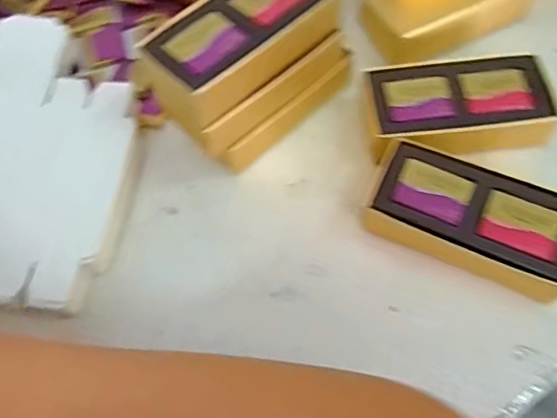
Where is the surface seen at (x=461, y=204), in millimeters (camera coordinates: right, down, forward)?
(105, -3, 324)

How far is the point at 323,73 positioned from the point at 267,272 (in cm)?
13.8

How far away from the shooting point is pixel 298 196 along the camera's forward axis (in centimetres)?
36.8

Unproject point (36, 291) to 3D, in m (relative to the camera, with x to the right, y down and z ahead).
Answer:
(-0.143, 0.049, 0.323)

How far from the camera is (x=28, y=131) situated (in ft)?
1.20

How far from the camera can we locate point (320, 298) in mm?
338

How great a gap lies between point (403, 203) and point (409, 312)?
0.06 meters

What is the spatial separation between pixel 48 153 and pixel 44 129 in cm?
2.0

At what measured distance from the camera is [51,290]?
0.32 m

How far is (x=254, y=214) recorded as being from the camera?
0.36 m

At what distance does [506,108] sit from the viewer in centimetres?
35.3

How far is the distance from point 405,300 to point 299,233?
76 mm

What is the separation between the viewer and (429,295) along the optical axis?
334mm

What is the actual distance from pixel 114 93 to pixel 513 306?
288 mm

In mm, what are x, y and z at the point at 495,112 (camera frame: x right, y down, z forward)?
(136, -61, 353)

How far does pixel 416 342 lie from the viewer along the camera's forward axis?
0.32 meters

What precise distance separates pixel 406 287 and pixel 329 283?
0.04 meters

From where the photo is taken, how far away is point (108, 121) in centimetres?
36.6
